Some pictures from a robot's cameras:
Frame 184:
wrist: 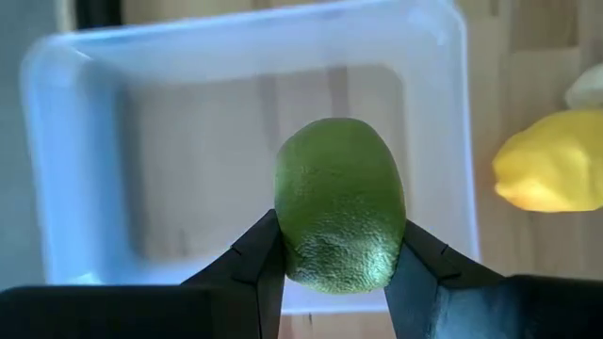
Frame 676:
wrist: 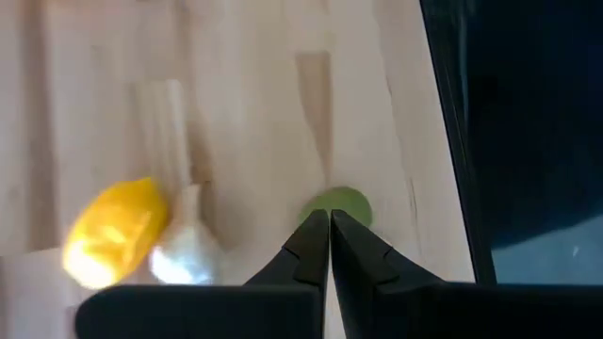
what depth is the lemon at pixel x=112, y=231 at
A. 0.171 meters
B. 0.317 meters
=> A
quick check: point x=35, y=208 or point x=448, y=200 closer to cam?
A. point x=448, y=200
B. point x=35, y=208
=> B
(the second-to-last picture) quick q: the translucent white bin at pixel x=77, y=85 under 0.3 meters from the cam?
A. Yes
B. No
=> A
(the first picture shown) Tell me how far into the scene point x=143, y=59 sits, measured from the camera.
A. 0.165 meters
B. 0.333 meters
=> A
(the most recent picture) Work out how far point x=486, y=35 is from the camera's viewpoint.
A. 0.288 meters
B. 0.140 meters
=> A
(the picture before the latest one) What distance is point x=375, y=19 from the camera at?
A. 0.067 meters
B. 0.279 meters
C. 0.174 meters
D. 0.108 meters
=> C
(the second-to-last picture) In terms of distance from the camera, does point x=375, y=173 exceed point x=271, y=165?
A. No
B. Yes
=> A
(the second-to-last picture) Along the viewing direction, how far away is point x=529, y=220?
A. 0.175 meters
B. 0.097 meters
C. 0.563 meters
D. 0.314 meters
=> A
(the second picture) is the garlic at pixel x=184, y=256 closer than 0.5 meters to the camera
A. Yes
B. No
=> A
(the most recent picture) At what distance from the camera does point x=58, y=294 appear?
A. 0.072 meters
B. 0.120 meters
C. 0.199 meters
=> C
